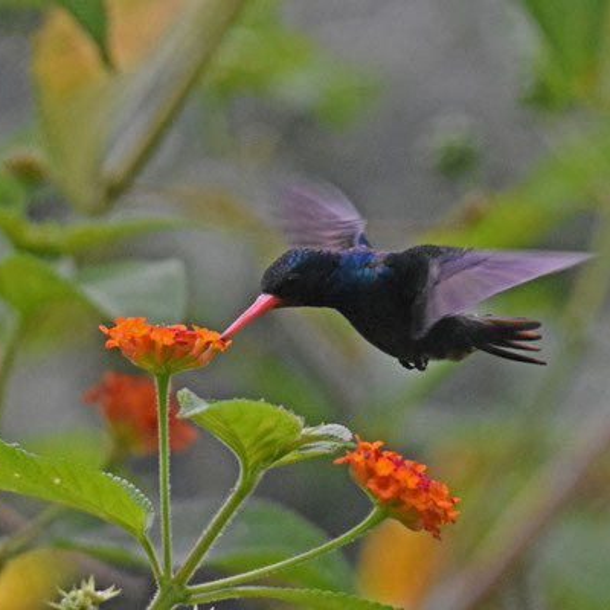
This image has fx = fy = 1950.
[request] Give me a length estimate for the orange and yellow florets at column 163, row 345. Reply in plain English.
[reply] I'd put the orange and yellow florets at column 163, row 345 at 1.3 inches.
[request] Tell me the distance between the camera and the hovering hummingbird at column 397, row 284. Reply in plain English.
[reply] Somewhere near 23.8 inches.
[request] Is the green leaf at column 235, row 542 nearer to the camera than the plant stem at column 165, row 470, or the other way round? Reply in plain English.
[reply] Going with the plant stem.
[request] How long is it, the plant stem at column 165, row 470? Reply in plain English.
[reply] Roughly 2.1 inches.
